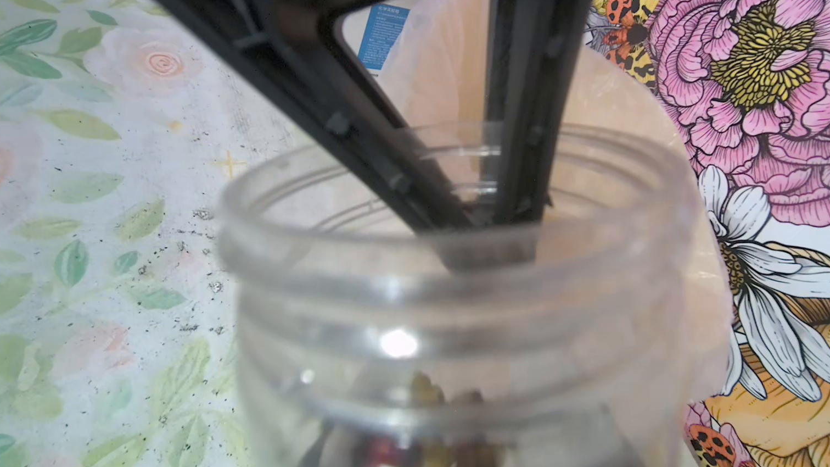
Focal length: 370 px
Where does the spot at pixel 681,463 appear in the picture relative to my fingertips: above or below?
The spot at pixel 681,463 appears below the fingertips in the picture.
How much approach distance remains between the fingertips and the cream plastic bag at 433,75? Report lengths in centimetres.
12.8 cm ahead.
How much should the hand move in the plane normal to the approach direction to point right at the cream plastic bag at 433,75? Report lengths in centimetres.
Shift 1.8 cm to the left and 5.8 cm up.
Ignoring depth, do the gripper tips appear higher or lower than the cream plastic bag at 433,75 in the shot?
The gripper tips are lower in the shot.
